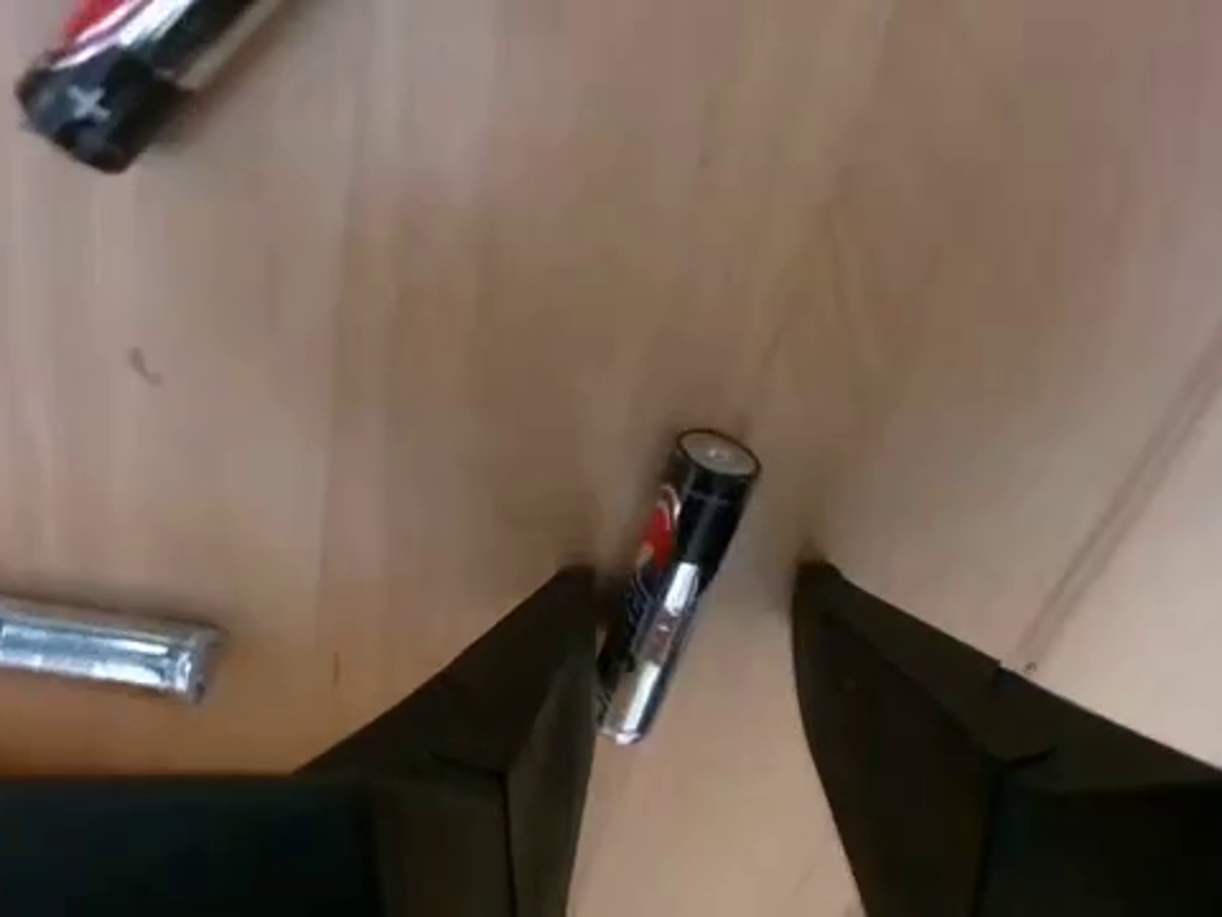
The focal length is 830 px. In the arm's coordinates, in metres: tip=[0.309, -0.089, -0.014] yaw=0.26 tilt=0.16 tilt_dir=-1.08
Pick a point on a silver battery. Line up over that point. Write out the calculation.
Silver battery: at (698, 497)
Spot straight below the gripper: (699, 611)
Offset right in the image: about -0.003 m
Offset up in the image: about 0.025 m
Image right, in the arm's axes = (cos(yaw), sin(yaw)) = (cos(0.26), sin(0.26)) = (0.966, 0.257)
Image up, in the arm's axes = (-sin(yaw), cos(yaw)) = (-0.257, 0.966)
Move = offset right * image right + offset up * image up = -0.003 * (0.966, 0.257) + 0.025 * (-0.257, 0.966) = (-0.009, 0.023) m
New position = tip + move = (0.309, -0.089) + (-0.009, 0.023) = (0.300, -0.066) m
Distance to move = sqrt((-0.009)^2 + 0.023^2) = 0.025 m
Lined up before moving (within 0.02 m)? 0.025 >= 0.02, so no
